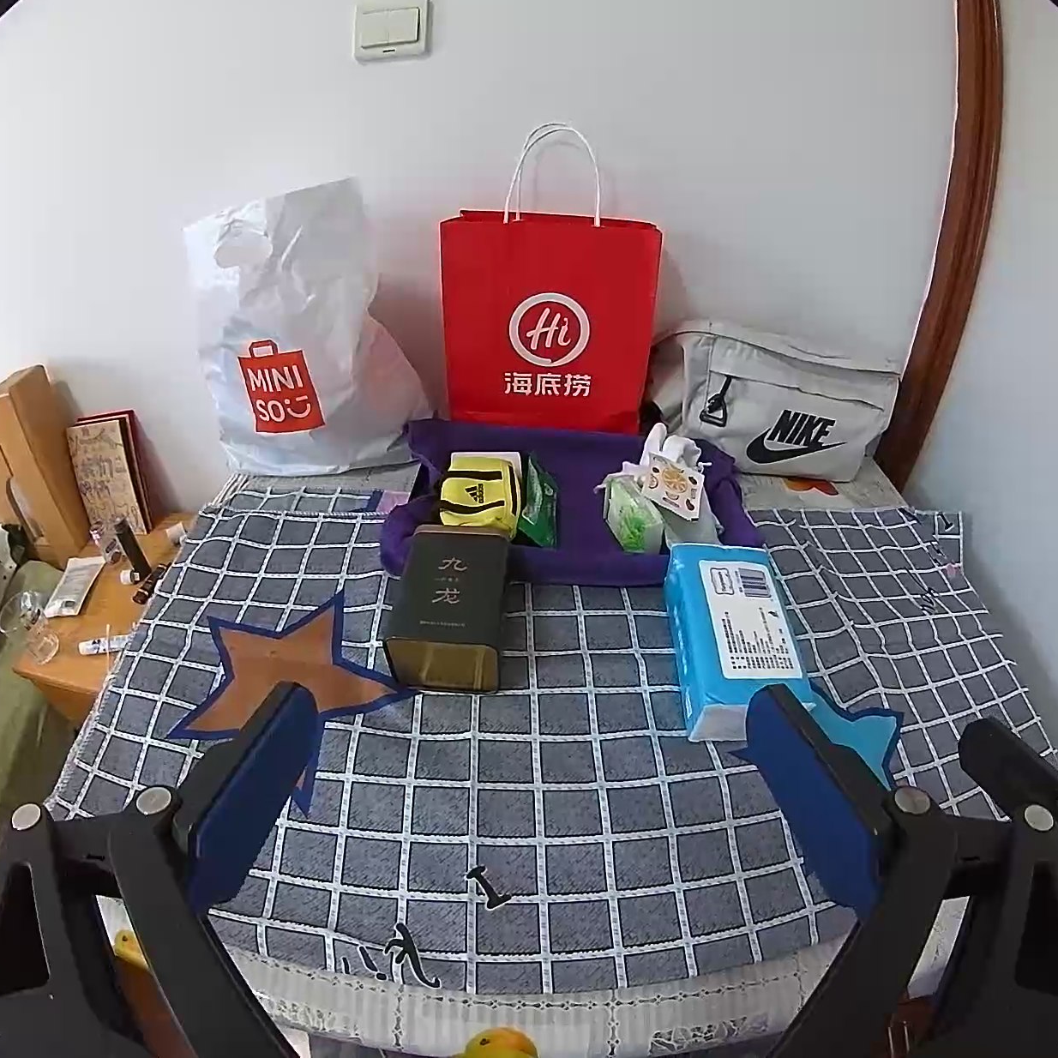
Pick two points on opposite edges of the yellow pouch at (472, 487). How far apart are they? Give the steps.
Actual span ≈ 7.6 cm
Opposite edges: (441, 482), (521, 497)
Span in pixels = √((521 - 441)² + (497 - 482)²) = 81 px
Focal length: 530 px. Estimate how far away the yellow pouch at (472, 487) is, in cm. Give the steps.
Depth = focal length · actual span / span in pixels = 530 · 7.6 / 81 = 49.7 cm
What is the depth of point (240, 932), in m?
0.221
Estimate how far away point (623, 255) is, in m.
0.479
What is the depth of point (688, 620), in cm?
37.6
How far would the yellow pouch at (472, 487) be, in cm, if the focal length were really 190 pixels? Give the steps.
Depth = focal length · actual span / span in pixels = 190 · 7.6 / 81 = 17.8 cm
